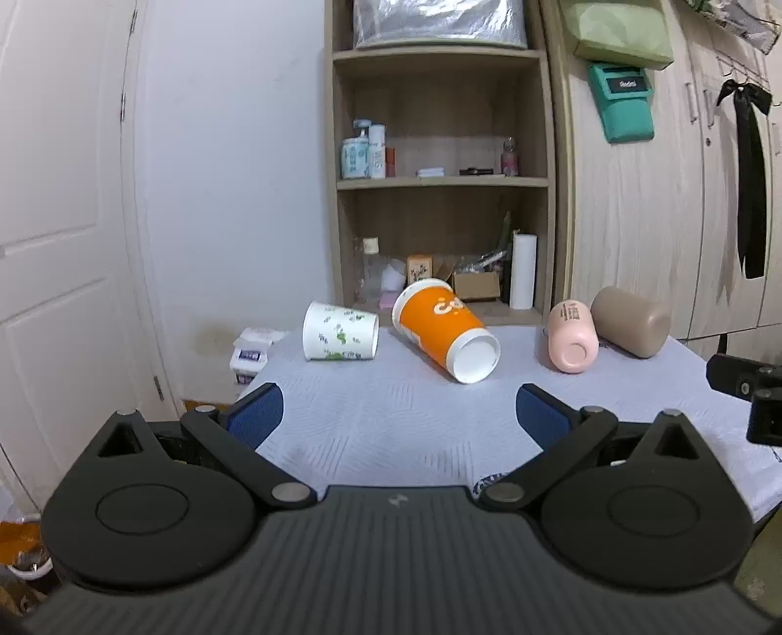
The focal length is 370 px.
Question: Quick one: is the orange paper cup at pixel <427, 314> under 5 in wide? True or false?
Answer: True

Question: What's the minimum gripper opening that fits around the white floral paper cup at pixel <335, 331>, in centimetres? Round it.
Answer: ~9 cm

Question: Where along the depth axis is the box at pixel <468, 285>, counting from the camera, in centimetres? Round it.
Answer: ~92 cm

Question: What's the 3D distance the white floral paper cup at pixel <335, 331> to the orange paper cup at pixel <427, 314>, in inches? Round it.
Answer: ~4 in

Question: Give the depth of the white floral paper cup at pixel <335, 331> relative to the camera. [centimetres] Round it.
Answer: ~42 cm

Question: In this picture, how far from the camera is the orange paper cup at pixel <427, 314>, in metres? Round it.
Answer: ~0.43 m

